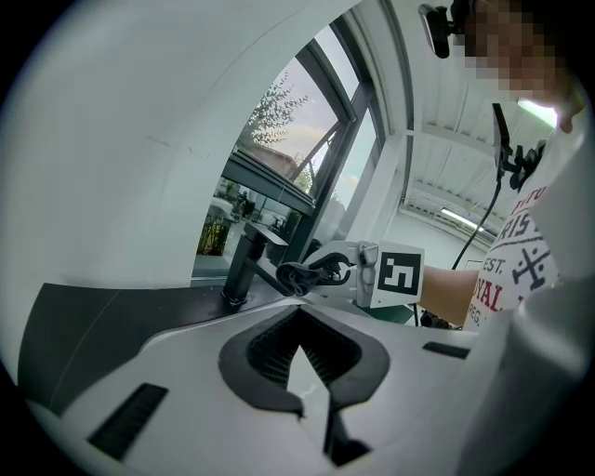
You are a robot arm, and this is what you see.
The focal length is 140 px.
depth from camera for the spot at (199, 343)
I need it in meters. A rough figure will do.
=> 0.17
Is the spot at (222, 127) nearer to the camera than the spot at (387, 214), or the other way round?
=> spot at (222, 127)
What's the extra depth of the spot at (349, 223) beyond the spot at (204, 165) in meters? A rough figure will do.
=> 1.68
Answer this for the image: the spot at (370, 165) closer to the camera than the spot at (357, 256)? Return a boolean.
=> false
